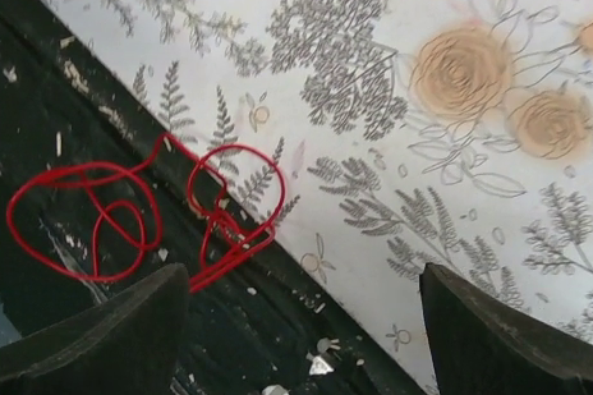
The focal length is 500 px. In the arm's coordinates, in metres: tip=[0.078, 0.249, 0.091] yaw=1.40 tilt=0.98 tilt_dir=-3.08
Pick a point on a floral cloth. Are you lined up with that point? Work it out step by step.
Floral cloth: pixel (474, 81)
Going straight down, the gripper lands at: (361, 266)
Gap right in the image ≈ 0.050 m
Gap up in the image ≈ 0.078 m
Image right, in the arm's axes = (cos(yaw), sin(yaw)) = (cos(1.40), sin(1.40)) = (0.170, 0.985)
Image up, in the arm's axes = (-sin(yaw), cos(yaw)) = (-0.985, 0.170)
Move = gap right × image right + gap up × image up = 0.050 × (0.170, 0.985) + 0.078 × (-0.985, 0.170) = (-0.068, 0.063) m
Target = tip + move = (0.078, 0.249) + (-0.068, 0.063) = (0.010, 0.312) m
Distance to move = √((-0.068)² + 0.063²) = 0.093 m
Lined up (within 0.02 m)? 0.093 ≥ 0.02, so no
